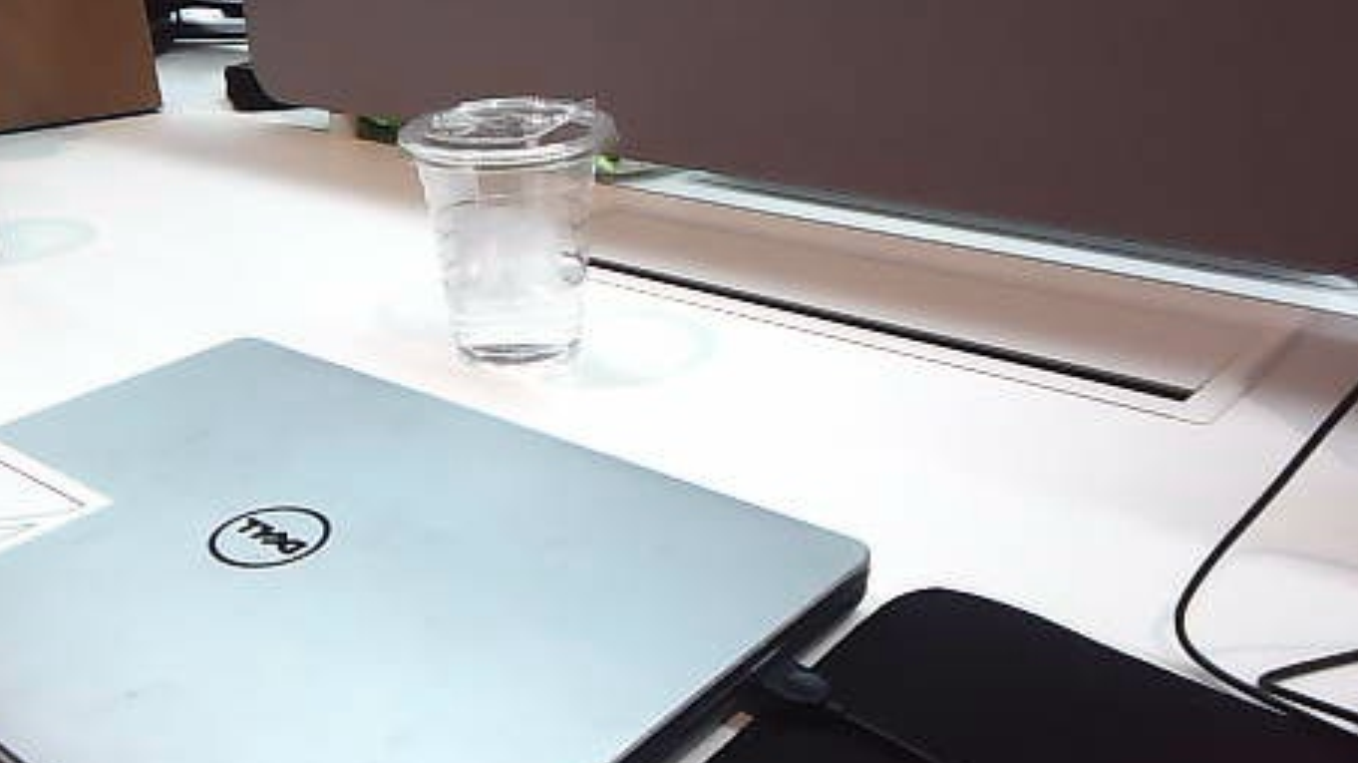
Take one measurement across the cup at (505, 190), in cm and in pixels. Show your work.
Actual span: about 11.8 cm
Edge pixels: (505, 97), (505, 363)
Span in pixels = 363 - 97 = 266 px
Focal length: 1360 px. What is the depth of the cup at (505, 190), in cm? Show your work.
Distance = focal length * actual span / span in pixels = 1360 * 11.8 / 266 = 60.3 cm
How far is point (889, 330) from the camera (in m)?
0.646
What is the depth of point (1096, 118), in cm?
64.2
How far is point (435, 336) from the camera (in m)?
0.674
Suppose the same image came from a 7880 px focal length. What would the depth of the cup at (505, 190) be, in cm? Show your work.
Distance = focal length * actual span / span in pixels = 7880 * 11.8 / 266 = 349.6 cm
